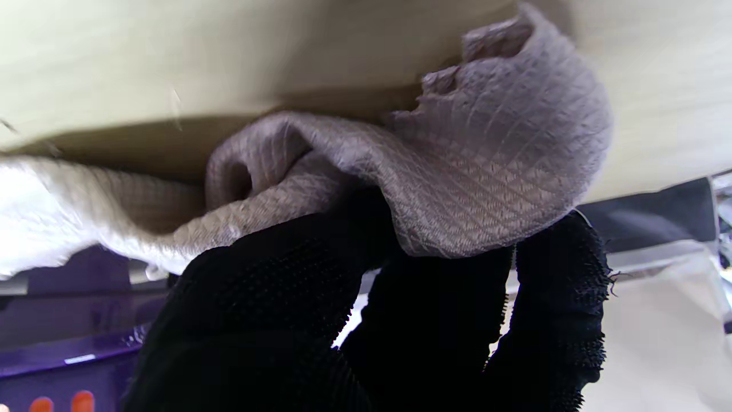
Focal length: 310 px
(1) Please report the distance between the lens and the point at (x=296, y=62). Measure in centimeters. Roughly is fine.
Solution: 7cm.
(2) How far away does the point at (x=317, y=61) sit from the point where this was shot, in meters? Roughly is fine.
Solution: 0.07m.
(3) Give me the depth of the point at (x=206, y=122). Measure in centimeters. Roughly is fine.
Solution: 9cm.
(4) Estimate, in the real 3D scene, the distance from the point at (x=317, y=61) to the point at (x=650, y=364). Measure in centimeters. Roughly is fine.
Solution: 67cm.
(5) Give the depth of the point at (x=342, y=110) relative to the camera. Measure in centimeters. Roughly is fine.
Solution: 9cm.
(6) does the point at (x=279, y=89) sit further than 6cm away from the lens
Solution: Yes.
